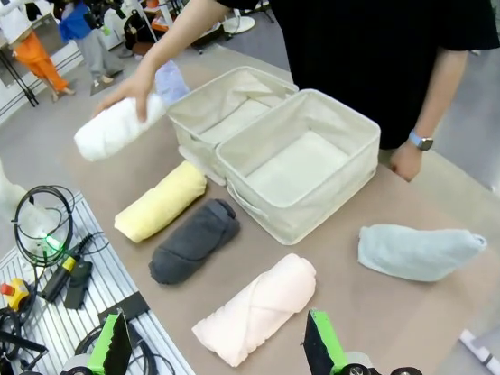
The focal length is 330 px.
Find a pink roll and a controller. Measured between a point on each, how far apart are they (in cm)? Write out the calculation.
Pink roll: pixel (256, 307), depth: about 51.4 cm
Controller: pixel (78, 285), depth: about 89.3 cm
Difference in the image plane: about 48.1 cm
Depth difference = 89.3 - 51.4 = 37.9 cm
Distance = sqrt(difference in the image plane^2 + depth difference^2) = sqrt(48.1^2 + 37.9^2) = 61.2 cm
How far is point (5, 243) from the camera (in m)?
2.226
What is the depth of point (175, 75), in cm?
93.0
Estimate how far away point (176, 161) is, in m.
0.858
